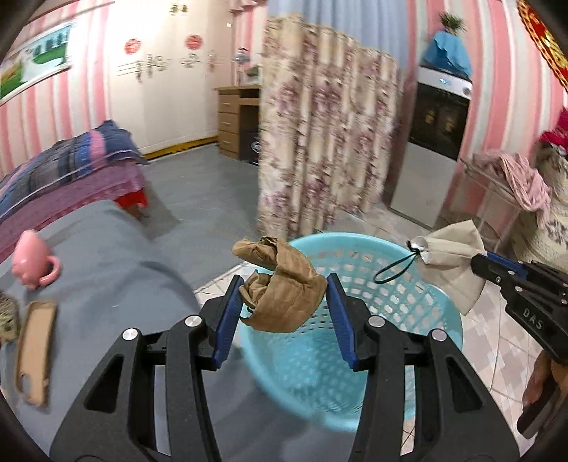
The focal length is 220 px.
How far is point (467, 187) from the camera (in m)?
1.14
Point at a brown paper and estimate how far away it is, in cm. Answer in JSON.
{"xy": [283, 300], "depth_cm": 10.8}
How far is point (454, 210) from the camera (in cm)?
129.0
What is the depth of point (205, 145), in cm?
251.2
